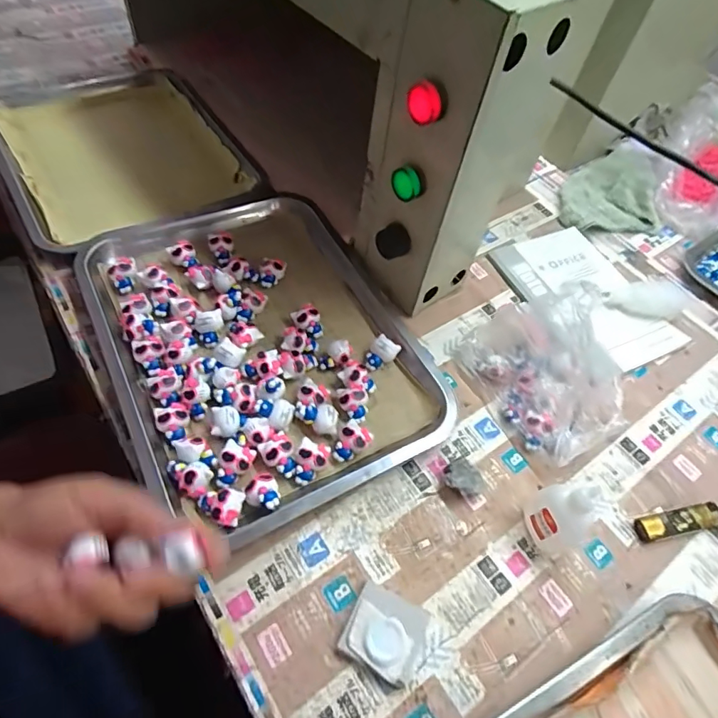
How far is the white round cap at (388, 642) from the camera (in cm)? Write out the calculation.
Edge pixels: (385, 616), (385, 668)
True span ≈ 3.5 cm
Apparent span = 668 - 616 = 52 px
Focal length ≈ 480 px
Distance = focal length × true span / apparent span = 480 × 3.5 / 52 = 32.3 cm
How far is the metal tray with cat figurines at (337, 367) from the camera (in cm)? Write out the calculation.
Edge pixels: (132, 227), (287, 525)
True span ≈ 33.0 cm
Apparent span = √((287 - 132)² + (525 - 227)²) = 336 px
Distance = focal length × true span / apparent span = 480 × 33.0 / 336 = 47.1 cm
